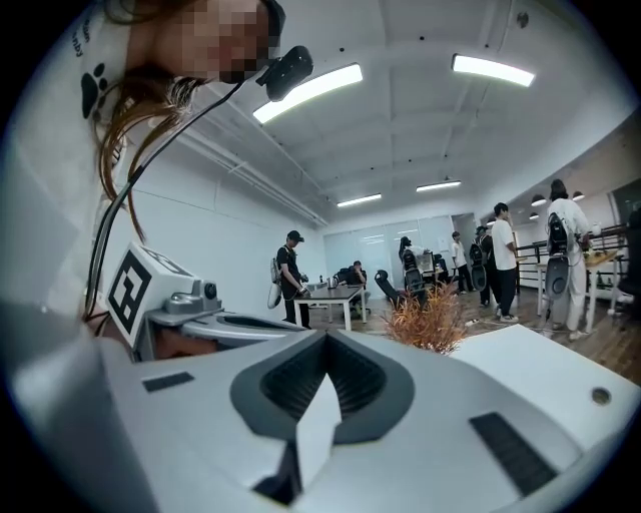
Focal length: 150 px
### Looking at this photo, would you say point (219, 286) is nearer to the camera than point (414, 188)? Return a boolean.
true

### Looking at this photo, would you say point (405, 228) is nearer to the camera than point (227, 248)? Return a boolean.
false

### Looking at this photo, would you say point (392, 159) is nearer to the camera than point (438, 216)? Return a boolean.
true

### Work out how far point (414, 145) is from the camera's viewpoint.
289 cm

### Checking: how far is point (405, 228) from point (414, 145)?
246 cm

